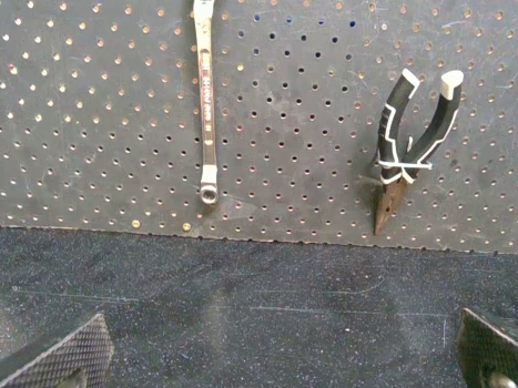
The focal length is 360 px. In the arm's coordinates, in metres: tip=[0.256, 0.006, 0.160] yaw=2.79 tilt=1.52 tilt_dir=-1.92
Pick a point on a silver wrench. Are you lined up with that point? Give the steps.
Silver wrench: at (206, 18)
Spot straight below the gripper: below the image
Gap right in the image ≈ -0.064 m
Gap up in the image ≈ 0.231 m
Image right, in the arm's axes = (cos(yaw), sin(yaw)) = (cos(2.79), sin(2.79)) = (-0.939, 0.344)
Image up, in the arm's axes = (-sin(yaw), cos(yaw)) = (-0.344, -0.939)
Move = gap right · image right + gap up · image up = -0.064 · (-0.939, 0.344) + 0.231 · (-0.344, -0.939) = (-0.019, -0.239) m
Goal = tip + move = (0.256, 0.006) + (-0.019, -0.239) = (0.237, -0.233) m
Length of the move = √((-0.019)² + (-0.239)²) = 0.240 m
Lined up (within 0.02 m)? 0.240 ≥ 0.02, so no
